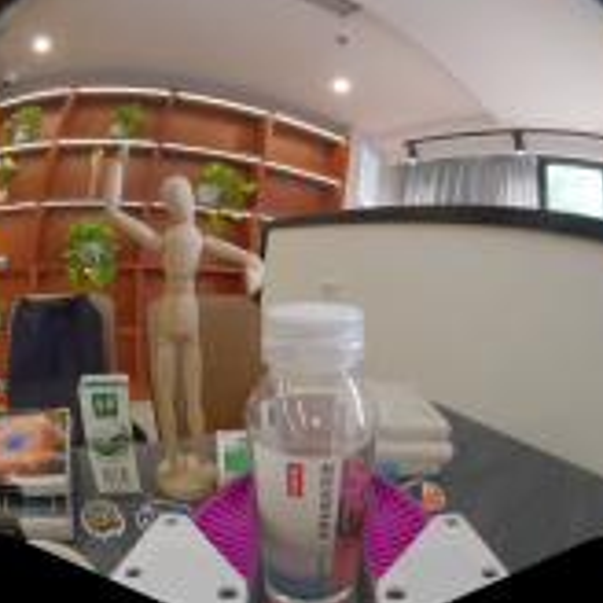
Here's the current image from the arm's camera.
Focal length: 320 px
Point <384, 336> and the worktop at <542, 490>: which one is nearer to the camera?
The worktop at <542, 490> is closest.

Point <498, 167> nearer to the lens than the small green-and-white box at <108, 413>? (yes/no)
no

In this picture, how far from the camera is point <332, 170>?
That's 277.8 cm.

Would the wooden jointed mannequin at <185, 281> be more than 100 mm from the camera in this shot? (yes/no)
yes

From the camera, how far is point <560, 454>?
Approximately 38.3 cm.

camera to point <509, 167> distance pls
It's roughly 208.8 cm from the lens.

